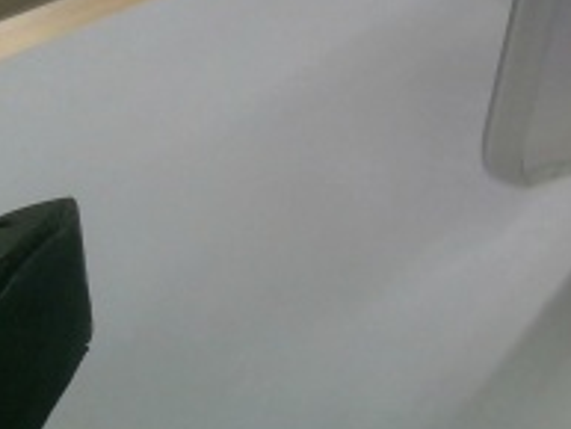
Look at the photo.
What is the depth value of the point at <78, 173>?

0.275 m.

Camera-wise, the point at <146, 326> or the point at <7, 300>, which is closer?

The point at <7, 300>.

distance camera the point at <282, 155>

0.267 m.

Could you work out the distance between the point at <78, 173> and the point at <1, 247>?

0.203 m.

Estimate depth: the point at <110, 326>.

0.214 m.

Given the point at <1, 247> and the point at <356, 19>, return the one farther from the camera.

The point at <356, 19>.

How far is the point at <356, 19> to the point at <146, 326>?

0.213 m.

